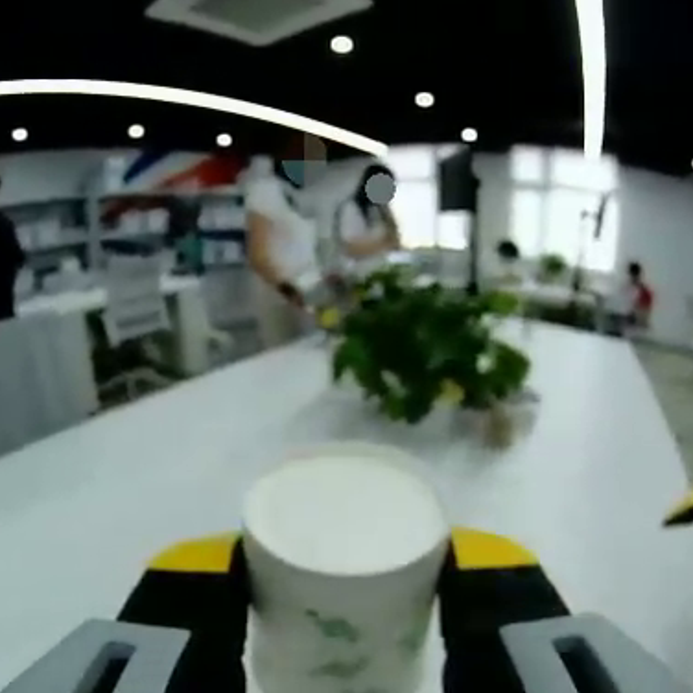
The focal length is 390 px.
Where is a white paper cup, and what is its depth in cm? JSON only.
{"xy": [343, 588], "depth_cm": 7.4}
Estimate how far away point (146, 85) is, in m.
2.491
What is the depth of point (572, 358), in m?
1.207
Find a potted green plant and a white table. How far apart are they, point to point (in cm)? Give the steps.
Potted green plant: at (422, 343), depth ≈ 58.7 cm
White table: at (69, 524), depth ≈ 46.3 cm
Difference in the image plane ≈ 60.0 cm
Depth difference = 58.7 − 46.3 = 12.4 cm
Distance = √(difference in the image plane² + depth difference²) = √(60.0² + 12.4²) = 61.3 cm
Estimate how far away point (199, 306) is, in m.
2.654
